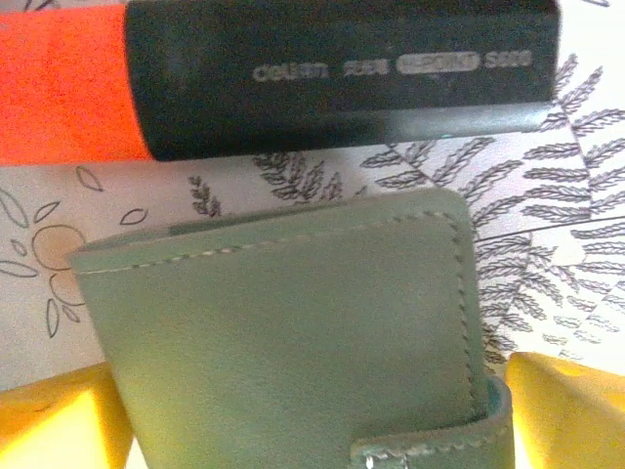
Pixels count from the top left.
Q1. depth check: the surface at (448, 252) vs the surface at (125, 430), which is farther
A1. The surface at (125, 430).

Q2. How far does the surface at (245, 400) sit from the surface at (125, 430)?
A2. Approximately 39 mm.

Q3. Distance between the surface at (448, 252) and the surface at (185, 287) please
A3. Approximately 44 mm.

